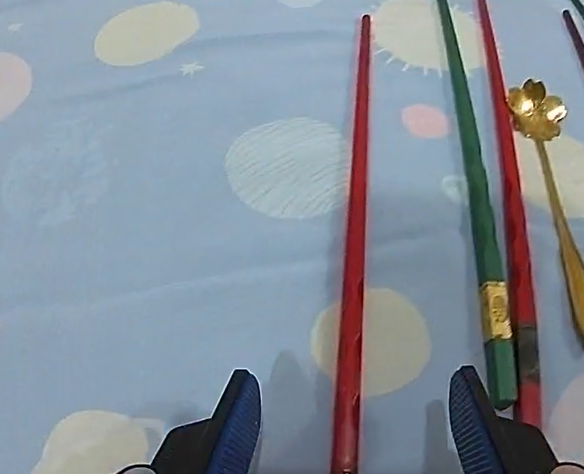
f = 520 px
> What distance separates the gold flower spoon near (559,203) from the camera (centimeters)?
about 17.9 cm
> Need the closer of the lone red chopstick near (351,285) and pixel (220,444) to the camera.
pixel (220,444)
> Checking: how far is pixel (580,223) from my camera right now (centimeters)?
about 17.4 cm
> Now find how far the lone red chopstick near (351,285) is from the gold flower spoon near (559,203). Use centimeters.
about 8.9 cm
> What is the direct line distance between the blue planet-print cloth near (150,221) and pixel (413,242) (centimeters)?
about 9.0 cm
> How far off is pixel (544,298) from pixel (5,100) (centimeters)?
about 23.8 cm
